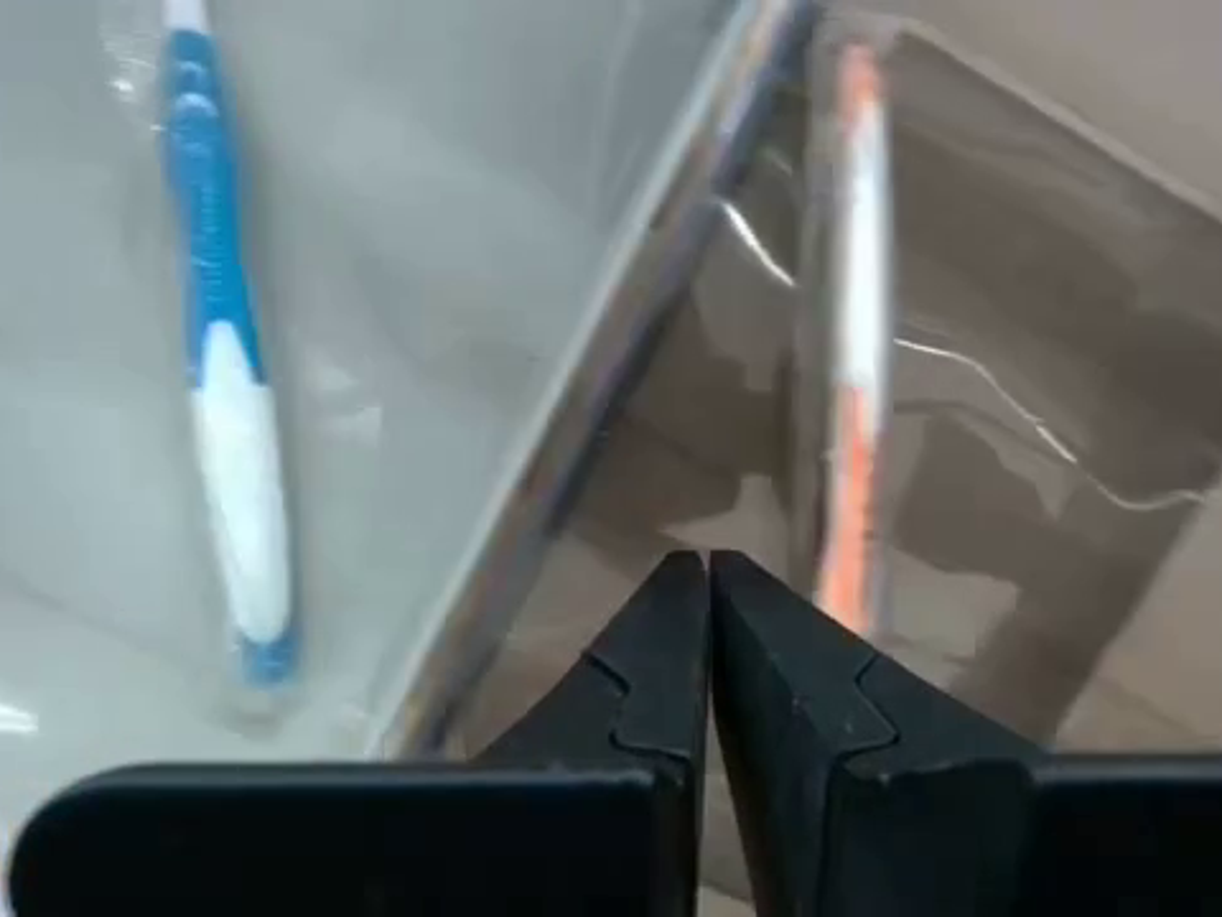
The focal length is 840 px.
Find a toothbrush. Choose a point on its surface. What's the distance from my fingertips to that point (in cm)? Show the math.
Where the fingertips would meet: pixel (724, 595), depth ≈ 10.9 cm
Toothbrush: pixel (232, 406), depth ≈ 15.5 cm
Forward = object depth - fingertip depth = 15.5 - 10.9 = 4.6 cm
Right of the fingertips ≈ -8.7 cm
Down from the fingertips ≈ -2.7 cm
Total distance = √(forward² + right² + down²) = √(4.6² + (-8.7)² + (-2.7)²) = 10.2 cm
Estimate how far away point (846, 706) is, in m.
0.067
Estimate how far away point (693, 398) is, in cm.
16.4
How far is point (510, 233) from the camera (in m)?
0.156
